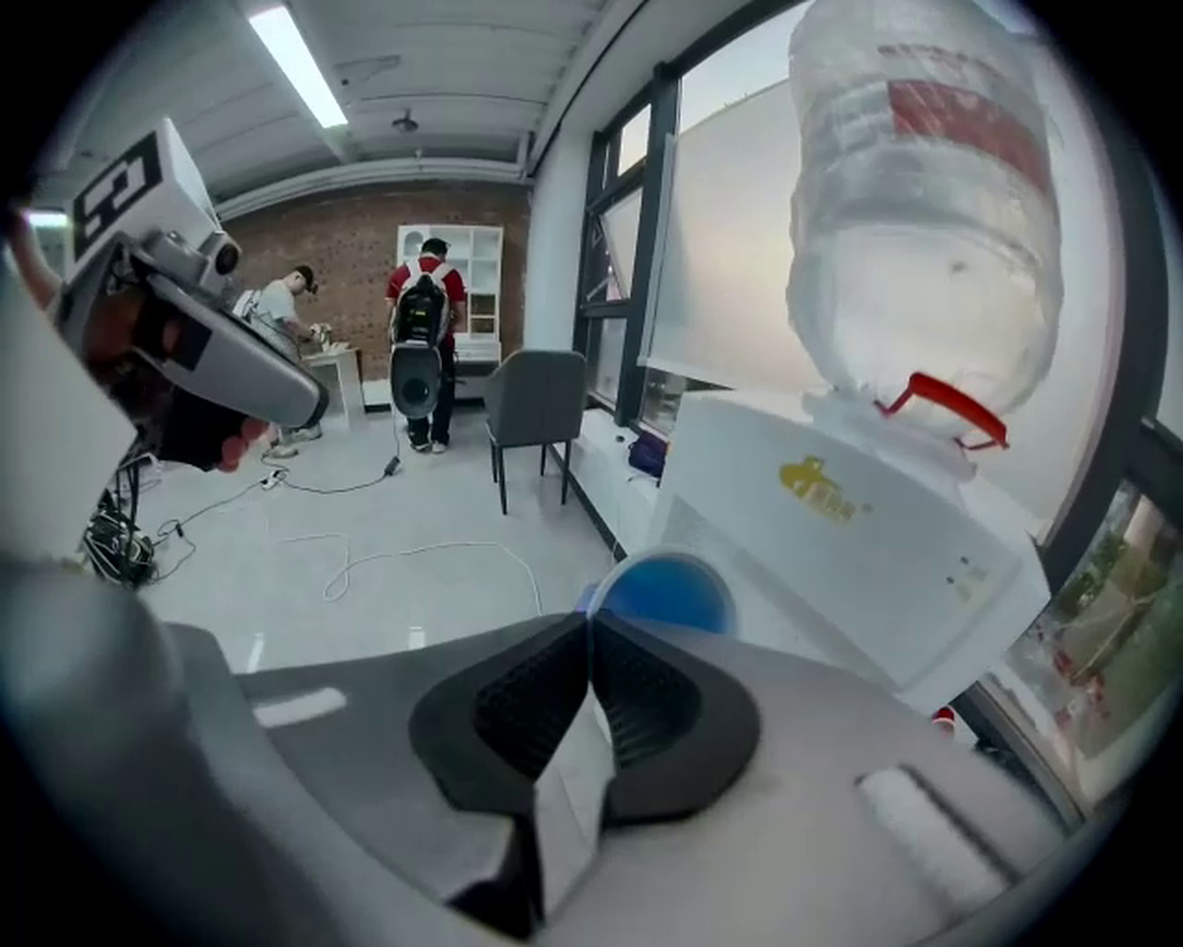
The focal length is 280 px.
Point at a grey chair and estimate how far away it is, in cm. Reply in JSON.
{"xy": [527, 398], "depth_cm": 102.4}
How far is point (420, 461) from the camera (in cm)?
172.2
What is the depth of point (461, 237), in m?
2.009
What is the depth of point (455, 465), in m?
1.729
